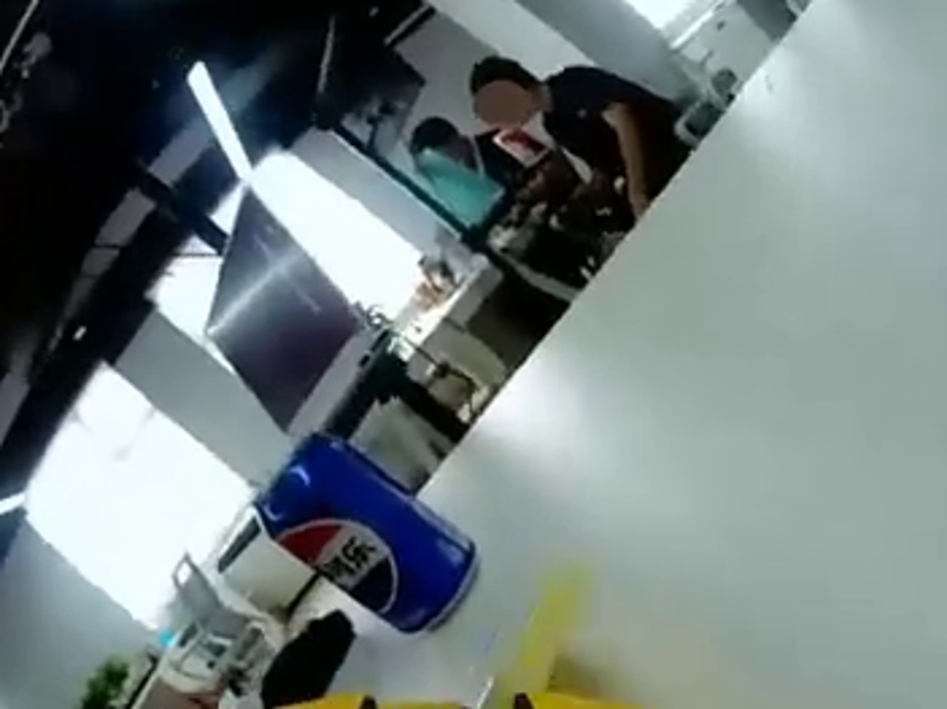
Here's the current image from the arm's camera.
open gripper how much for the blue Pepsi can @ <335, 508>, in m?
About 0.057 metres
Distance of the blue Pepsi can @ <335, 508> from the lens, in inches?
About 10.4 inches
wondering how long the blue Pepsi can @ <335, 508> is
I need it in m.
About 0.107 metres
